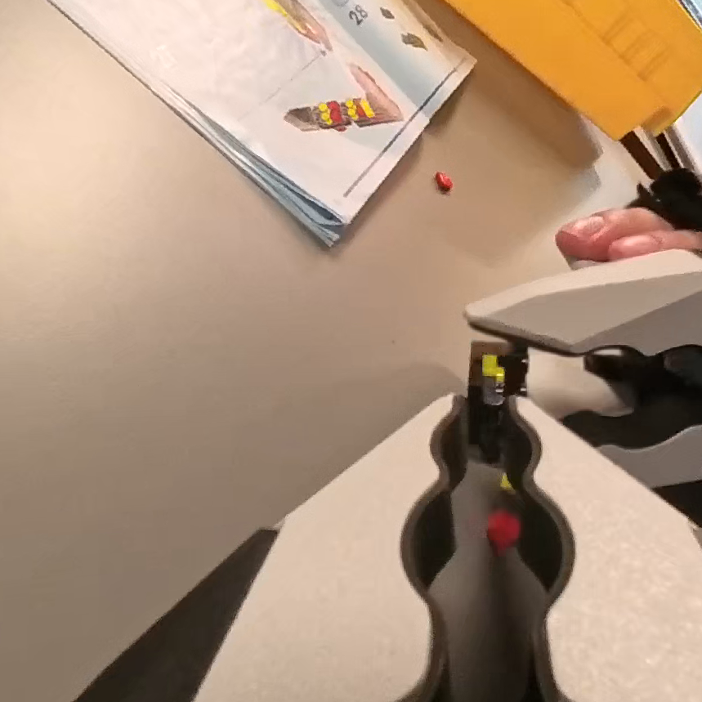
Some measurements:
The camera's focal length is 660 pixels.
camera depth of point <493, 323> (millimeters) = 154
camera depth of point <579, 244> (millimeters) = 191
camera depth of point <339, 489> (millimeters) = 105
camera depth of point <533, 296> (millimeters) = 154
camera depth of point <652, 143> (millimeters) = 661
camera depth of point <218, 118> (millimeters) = 249
